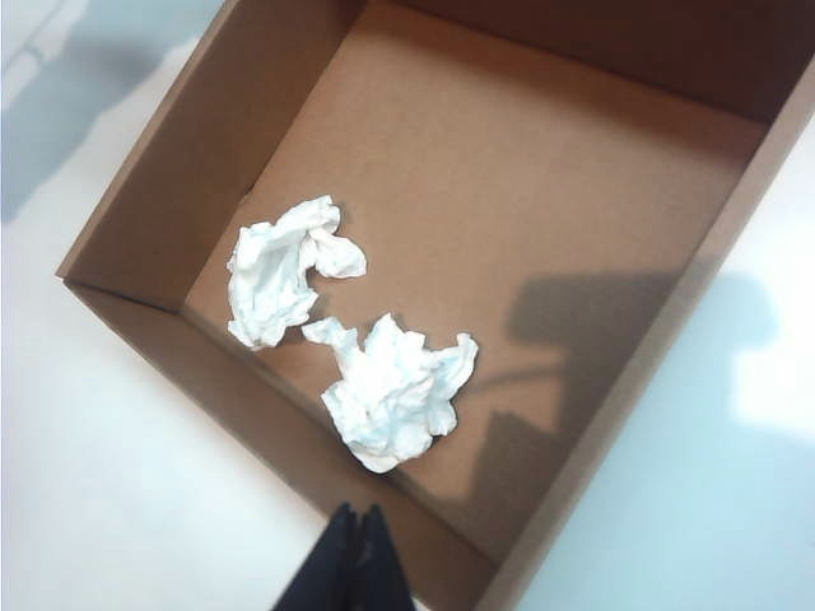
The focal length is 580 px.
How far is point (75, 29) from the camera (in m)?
0.361
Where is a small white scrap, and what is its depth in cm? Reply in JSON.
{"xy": [389, 406], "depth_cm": 19.4}
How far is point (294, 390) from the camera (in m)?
0.247
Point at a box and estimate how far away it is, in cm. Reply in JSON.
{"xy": [548, 168], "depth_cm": 22.9}
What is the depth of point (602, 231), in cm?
21.6
